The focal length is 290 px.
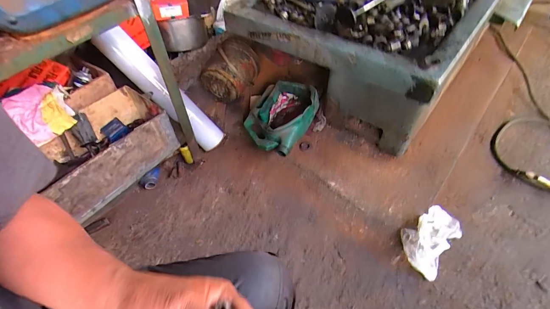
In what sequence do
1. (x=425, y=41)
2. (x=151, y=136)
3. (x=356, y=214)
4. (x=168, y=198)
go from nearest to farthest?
1. (x=425, y=41)
2. (x=151, y=136)
3. (x=356, y=214)
4. (x=168, y=198)

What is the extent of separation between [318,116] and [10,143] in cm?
96.5

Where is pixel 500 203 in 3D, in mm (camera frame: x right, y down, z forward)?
(774, 168, 978)

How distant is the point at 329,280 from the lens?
0.826 metres

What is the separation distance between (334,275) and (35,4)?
36.18 inches

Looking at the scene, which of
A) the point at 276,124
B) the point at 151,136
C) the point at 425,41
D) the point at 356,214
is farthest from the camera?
the point at 276,124

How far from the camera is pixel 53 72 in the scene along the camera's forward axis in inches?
31.64

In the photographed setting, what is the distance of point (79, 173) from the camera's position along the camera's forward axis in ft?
2.250

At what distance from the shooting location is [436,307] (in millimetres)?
771

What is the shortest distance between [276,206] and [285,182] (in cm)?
11.2

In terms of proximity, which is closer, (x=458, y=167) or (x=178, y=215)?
(x=178, y=215)

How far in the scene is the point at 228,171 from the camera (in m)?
1.071

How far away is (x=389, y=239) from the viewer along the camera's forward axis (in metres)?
0.874

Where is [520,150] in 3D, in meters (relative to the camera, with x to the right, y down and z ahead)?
(0.972, -0.016, 1.131)

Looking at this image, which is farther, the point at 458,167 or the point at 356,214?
the point at 458,167

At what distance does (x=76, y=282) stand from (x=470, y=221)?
1077mm

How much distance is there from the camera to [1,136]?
0.838 feet

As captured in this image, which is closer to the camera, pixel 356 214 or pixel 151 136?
pixel 151 136

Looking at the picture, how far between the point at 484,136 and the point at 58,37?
141.0 centimetres

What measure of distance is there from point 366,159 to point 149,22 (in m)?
0.795

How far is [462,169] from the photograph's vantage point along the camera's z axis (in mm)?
1066

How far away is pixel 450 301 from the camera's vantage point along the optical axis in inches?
30.77

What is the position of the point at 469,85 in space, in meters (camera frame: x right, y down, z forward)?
(0.910, -0.321, 1.337)
